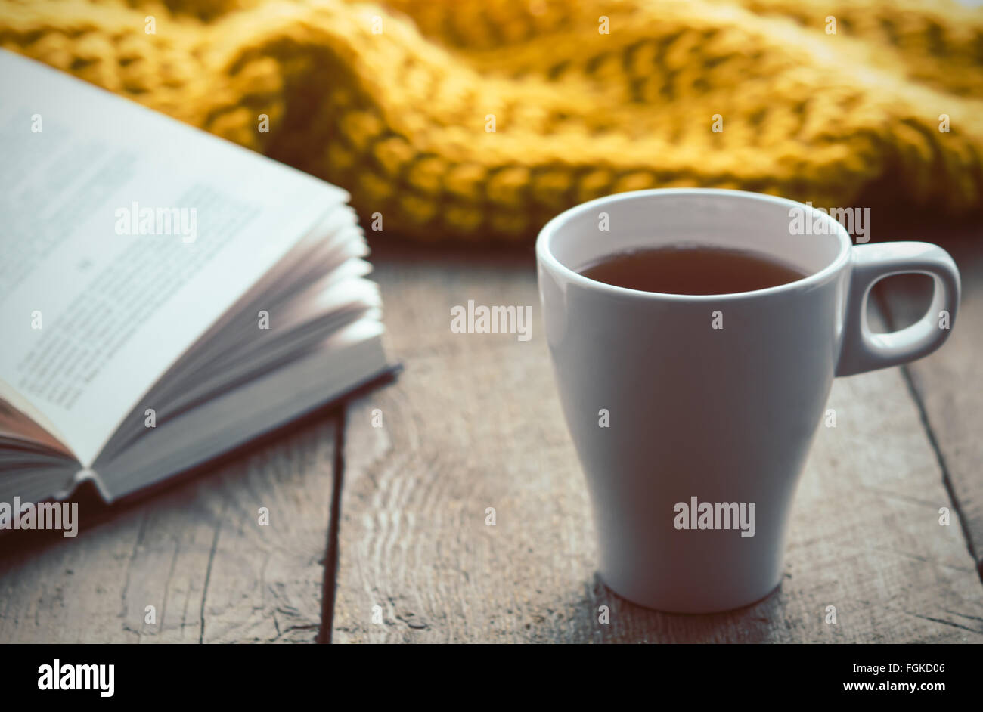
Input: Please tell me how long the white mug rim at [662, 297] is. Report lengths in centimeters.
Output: I'd say 8.8 centimeters.
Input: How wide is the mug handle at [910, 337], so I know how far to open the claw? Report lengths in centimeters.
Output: About 3.3 centimeters, judging by the image.
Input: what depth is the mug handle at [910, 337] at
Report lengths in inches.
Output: Roughly 16.4 inches.
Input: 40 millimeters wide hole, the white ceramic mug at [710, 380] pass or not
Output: No
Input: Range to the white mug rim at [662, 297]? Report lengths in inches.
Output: The depth is 14.5 inches.
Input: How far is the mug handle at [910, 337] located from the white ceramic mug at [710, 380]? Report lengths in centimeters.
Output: Roughly 7.8 centimeters in a straight line.
